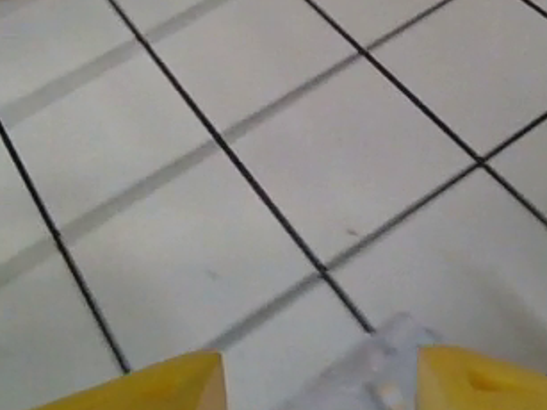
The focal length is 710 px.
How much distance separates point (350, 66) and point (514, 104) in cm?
9.5

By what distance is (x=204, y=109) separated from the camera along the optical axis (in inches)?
15.95

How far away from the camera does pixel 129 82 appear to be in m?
0.42

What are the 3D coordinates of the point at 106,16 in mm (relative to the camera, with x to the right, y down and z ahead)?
(-111, -124, 459)

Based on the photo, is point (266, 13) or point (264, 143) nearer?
point (264, 143)

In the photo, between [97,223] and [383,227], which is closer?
[383,227]

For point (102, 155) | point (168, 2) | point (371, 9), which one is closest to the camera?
point (102, 155)

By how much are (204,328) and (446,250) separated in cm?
12.0

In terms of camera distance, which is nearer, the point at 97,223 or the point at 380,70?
the point at 97,223

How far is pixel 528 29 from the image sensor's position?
0.40 metres

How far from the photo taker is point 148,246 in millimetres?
364

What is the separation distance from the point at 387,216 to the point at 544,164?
85mm

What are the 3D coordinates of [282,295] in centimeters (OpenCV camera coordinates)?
(0.5, 4.2, 34.0)

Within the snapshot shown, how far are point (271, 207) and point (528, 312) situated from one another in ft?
0.44

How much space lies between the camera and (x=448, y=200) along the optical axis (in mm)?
351

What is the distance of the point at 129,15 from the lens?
0.46m

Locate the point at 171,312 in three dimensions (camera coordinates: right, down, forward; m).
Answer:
(-0.048, 0.050, 0.344)

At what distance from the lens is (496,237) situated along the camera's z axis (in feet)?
1.11

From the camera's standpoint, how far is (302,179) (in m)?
0.37

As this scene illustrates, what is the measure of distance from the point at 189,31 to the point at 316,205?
0.508 feet

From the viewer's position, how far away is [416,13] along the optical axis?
1.375 ft

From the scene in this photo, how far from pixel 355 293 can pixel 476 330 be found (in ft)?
0.19

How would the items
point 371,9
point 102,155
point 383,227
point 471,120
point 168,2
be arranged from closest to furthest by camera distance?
1. point 383,227
2. point 471,120
3. point 102,155
4. point 371,9
5. point 168,2
